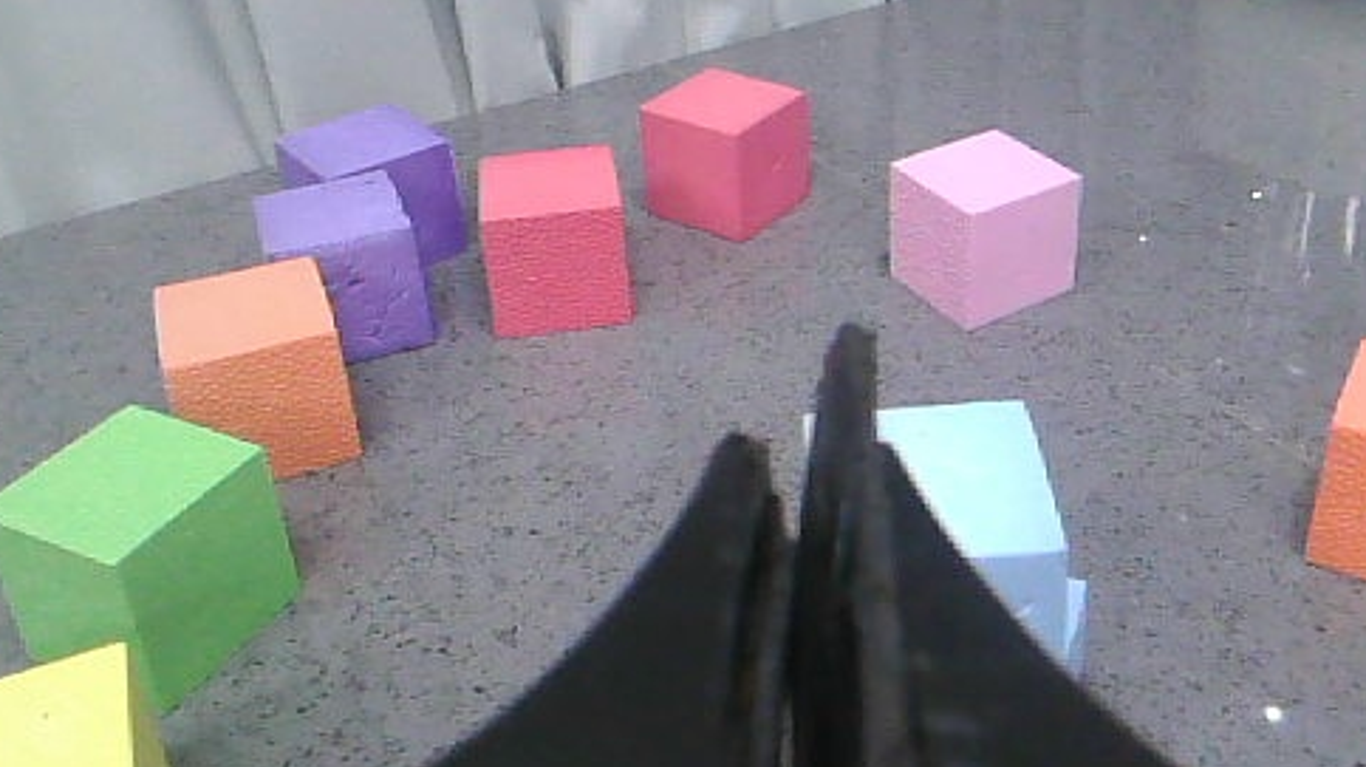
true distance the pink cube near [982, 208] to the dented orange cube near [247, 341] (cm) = 29.2
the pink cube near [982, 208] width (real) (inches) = 3.2
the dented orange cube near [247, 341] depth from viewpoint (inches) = 20.0
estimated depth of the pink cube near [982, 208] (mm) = 585
